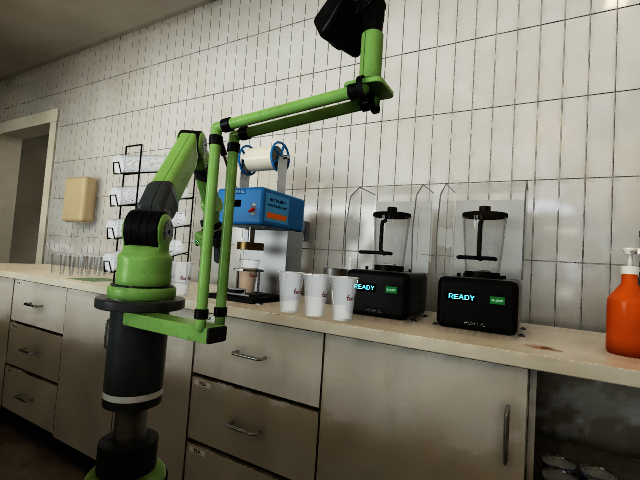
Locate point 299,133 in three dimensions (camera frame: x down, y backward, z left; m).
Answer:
(-0.559, -2.008, 0.108)

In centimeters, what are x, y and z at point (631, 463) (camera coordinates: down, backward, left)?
(69.8, -119.7, -97.3)

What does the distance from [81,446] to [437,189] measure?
6.406 feet

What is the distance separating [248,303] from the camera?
4.729 ft

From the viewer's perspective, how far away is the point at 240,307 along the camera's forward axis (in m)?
1.329

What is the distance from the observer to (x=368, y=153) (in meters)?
1.804

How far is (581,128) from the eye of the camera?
1.395 m

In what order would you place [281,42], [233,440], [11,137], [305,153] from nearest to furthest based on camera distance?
1. [233,440]
2. [305,153]
3. [281,42]
4. [11,137]

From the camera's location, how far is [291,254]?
5.392 feet

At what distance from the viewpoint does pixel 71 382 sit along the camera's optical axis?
180.5 centimetres

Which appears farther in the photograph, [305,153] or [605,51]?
[305,153]

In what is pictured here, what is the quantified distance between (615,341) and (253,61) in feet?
6.932

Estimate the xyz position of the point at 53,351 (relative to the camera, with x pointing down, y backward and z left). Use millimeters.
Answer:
(555, -1906, 1326)

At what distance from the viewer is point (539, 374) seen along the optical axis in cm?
138.3

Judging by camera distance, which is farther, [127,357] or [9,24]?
[9,24]

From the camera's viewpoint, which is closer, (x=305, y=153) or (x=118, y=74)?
(x=305, y=153)

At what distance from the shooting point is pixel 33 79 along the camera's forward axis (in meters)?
3.521

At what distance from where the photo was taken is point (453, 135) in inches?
63.69

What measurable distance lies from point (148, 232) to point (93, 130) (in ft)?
9.042

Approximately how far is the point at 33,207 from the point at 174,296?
14.692 feet

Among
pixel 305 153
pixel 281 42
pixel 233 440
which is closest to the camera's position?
pixel 233 440

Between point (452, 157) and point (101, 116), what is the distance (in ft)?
8.710

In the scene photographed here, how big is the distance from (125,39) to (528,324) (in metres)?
3.200
